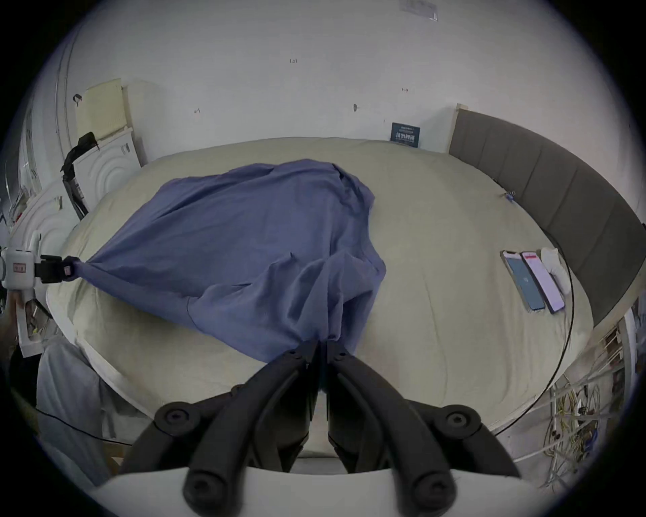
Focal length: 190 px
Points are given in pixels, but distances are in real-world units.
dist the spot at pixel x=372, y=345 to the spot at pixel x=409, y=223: 24 centimeters
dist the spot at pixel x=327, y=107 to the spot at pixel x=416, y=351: 113 centimeters
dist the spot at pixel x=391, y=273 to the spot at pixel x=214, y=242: 26 centimeters
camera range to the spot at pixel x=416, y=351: 17 centimeters
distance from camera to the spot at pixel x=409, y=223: 32 centimeters
